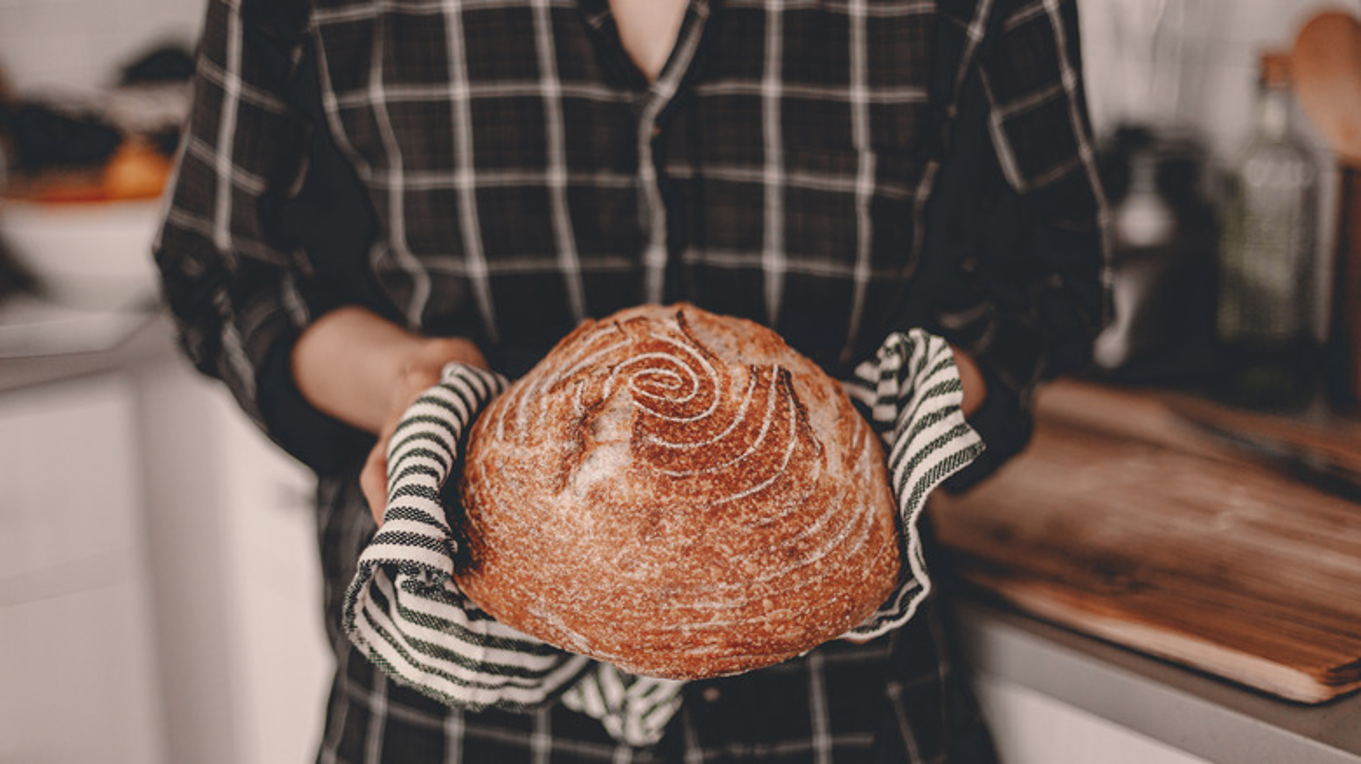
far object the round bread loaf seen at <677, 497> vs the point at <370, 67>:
point at <370, 67>
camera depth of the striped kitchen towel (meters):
0.88
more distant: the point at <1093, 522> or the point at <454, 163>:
point at <1093, 522>
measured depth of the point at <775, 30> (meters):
0.97
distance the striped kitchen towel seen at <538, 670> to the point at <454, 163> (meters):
0.33
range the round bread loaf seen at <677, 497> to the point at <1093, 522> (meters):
0.47
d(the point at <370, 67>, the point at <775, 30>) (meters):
0.26
